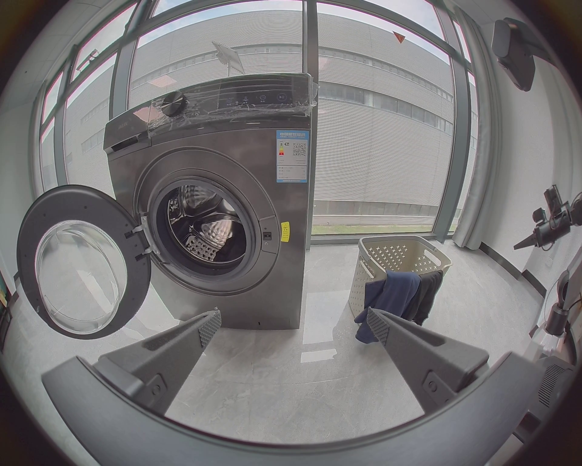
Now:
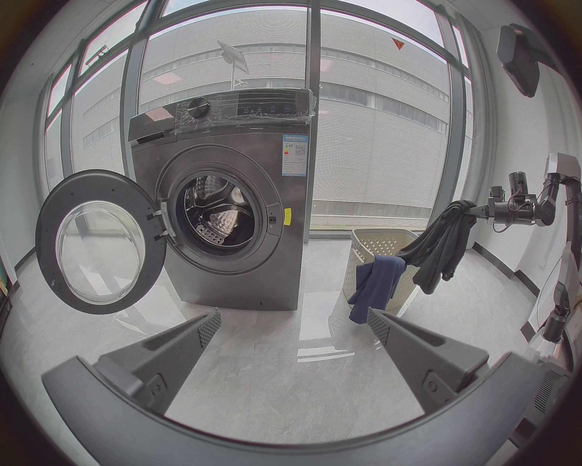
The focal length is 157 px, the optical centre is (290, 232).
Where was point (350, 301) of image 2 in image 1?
[358, 320]
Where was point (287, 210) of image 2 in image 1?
[285, 224]
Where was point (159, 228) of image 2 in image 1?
[140, 246]
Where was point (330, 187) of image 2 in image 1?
[330, 187]
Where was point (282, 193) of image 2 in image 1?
[278, 203]
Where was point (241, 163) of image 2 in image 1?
[226, 169]
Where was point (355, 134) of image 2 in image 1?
[358, 131]
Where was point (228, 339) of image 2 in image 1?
[224, 362]
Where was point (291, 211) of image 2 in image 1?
[289, 225]
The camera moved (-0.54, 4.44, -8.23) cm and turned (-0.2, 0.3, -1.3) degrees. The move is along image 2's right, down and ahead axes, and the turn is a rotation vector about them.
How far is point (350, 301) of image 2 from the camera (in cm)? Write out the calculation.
Same point in image 1: (358, 320)
Lens distortion: too large to triangulate
Estimated depth ≈ 59.1 cm
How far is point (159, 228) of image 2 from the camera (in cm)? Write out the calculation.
Same point in image 1: (140, 246)
Lens distortion: too large to triangulate
Estimated depth ≈ 43.5 cm
